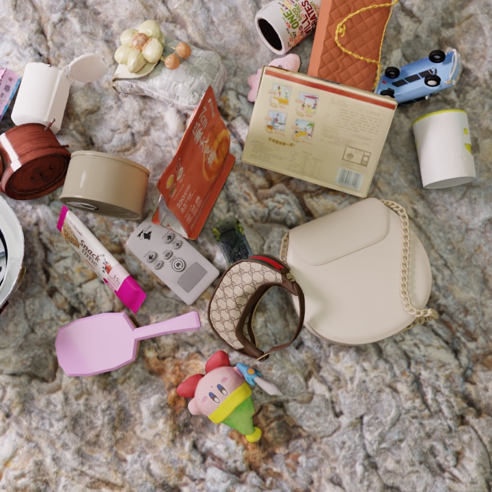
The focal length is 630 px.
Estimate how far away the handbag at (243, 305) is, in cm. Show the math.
Opposite edges: (257, 255), (257, 361)
Real size ≈ 15.9 cm
Size in the image = 361 - 255 = 106 px
Depth = focal length · real size / size in the image = 630 · 15.9 / 106 = 94.5 cm
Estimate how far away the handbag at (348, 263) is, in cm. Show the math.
Opposite edges: (304, 316), (431, 270)
Real size ≈ 20.6 cm
Size in the image = √((431 - 304)² + (316 - 270)²) = 135 px
Depth = focal length · real size / size in the image = 630 · 20.6 / 135 = 96.1 cm
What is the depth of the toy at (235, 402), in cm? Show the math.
Opposite edges: (176, 389), (262, 432)
Real size ≈ 14.7 cm
Size in the image = √((262 - 176)² + (432 - 389)²) = 96 px
Depth = focal length · real size / size in the image = 630 · 14.7 / 96 = 96.5 cm
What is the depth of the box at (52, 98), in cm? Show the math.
Opposite edges: (14, 123), (102, 57)
Real size ≈ 18.0 cm
Size in the image = √((102 - 14)² + (123 - 57)²) = 110 px
Depth = focal length · real size / size in the image = 630 · 18.0 / 110 = 103.1 cm
